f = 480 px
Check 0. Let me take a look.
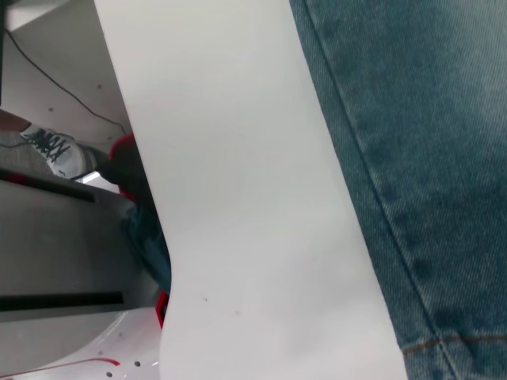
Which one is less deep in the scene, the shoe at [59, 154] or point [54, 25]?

Point [54, 25]

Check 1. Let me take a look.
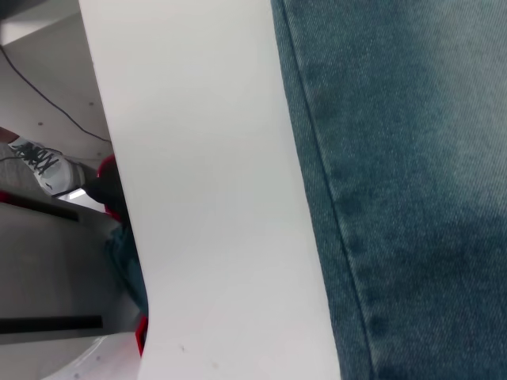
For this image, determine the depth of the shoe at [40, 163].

860 mm

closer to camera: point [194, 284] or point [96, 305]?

Point [194, 284]

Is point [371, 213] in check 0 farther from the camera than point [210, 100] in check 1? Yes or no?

No

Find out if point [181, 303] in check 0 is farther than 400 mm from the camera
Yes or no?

No

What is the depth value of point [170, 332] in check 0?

237 mm

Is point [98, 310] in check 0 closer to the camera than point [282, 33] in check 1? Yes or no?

No

